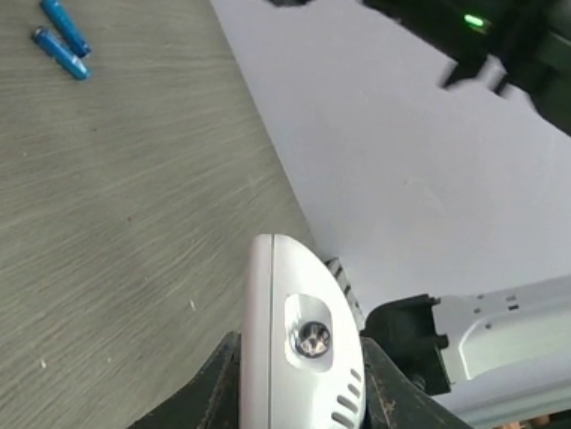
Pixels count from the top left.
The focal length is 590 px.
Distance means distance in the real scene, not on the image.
For the log: distance between pixel (454,203) and pixel (203,336)?
Answer:
~0.447 m
As seen in the photo, which lies farther from the camera: pixel (134,408) or pixel (454,203)?
Answer:
Pixel (454,203) is the more distant one.
How far is pixel (72,380) from where the picture was taken?
Answer:
Roughly 0.309 m.
Please report the distance between the lens and pixel (35,399).
Answer:
About 0.282 m from the camera.
Depth comparison between pixel (257,366) and pixel (203,336): which is farther?
Answer:
Pixel (203,336), I'd say.
From this vantage point, how far off is pixel (99,417)?
Answer:
Maybe 0.315 m.
For the log: distance between pixel (99,417) and pixel (35,399)?
Answer:
About 0.044 m.
Pixel (257,366) and pixel (72,380): distance?
Answer:
Close to 0.251 m.
